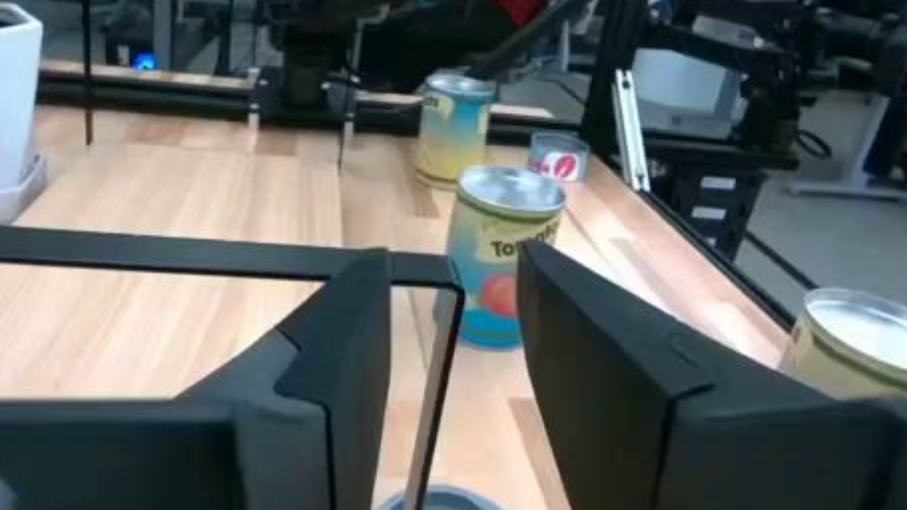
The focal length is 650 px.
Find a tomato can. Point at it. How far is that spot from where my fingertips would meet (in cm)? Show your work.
Where the fingertips would meet: pixel (450, 272), depth ≈ 11.0 cm
Tomato can: pixel (511, 202), depth ≈ 37.8 cm
Ahead = object depth - fingertip depth = 37.8 - 11.0 = 26.8 cm
Right of the fingertips ≈ 6.0 cm
Down from the fingertips ≈ 0.6 cm
Total distance = sqrt(ahead^2 + right^2 + down^2) = sqrt(26.8^2 + 6.0^2 + 0.6^2) = 27.5 cm
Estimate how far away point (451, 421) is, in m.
0.341
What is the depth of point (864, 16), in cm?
76.8
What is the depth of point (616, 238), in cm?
58.5
